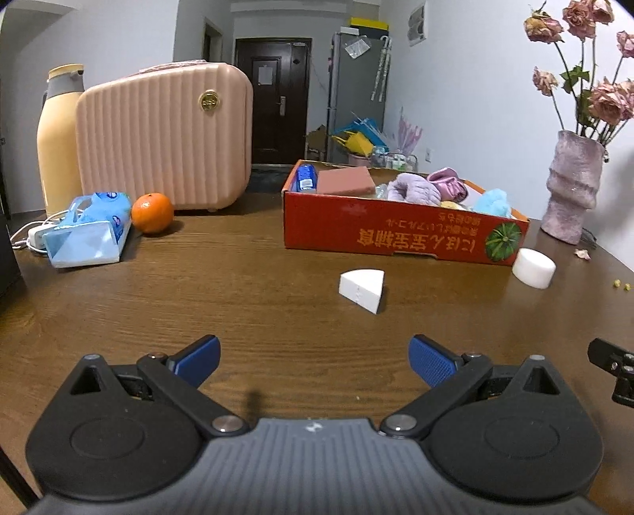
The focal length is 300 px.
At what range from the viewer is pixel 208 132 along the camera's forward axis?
0.373m

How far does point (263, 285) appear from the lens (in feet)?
0.926

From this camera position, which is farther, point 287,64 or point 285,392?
point 287,64

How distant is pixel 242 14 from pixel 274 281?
4921 mm

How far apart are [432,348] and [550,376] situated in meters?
0.054

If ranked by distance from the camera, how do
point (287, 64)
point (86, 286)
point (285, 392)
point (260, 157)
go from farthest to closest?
point (260, 157) → point (287, 64) → point (86, 286) → point (285, 392)

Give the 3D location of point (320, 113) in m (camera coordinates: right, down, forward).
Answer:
(0.079, -2.345, 4.182)

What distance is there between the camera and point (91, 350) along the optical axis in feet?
0.593

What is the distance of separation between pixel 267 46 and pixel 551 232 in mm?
4627

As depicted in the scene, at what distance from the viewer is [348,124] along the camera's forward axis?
2681 millimetres

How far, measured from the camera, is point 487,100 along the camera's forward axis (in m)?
1.029

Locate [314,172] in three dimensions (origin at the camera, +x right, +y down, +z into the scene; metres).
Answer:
(-0.002, -0.132, 0.412)

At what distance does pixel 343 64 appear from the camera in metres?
2.390

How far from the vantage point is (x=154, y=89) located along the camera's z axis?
1.076 feet

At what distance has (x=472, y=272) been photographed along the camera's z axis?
33.0 cm

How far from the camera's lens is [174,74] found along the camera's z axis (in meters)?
0.322

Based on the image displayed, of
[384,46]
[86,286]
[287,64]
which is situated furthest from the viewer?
[287,64]

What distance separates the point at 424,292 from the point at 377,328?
0.270 feet

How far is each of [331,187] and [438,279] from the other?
164mm

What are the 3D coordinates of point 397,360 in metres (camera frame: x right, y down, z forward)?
(0.061, 0.071, 0.206)

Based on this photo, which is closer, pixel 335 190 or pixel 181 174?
pixel 335 190

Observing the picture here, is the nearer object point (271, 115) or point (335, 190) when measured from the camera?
point (335, 190)

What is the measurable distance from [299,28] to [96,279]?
4.754 m
